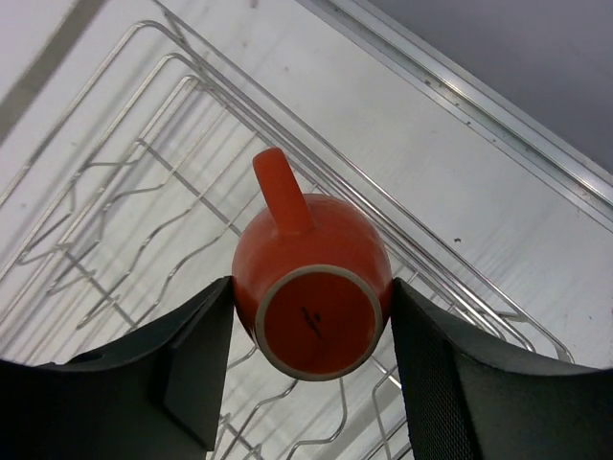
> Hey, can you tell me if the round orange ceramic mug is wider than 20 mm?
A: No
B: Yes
B: Yes
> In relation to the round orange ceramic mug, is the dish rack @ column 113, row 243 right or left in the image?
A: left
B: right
A: left
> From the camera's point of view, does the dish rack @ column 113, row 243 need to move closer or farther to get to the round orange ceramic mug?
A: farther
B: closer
B: closer
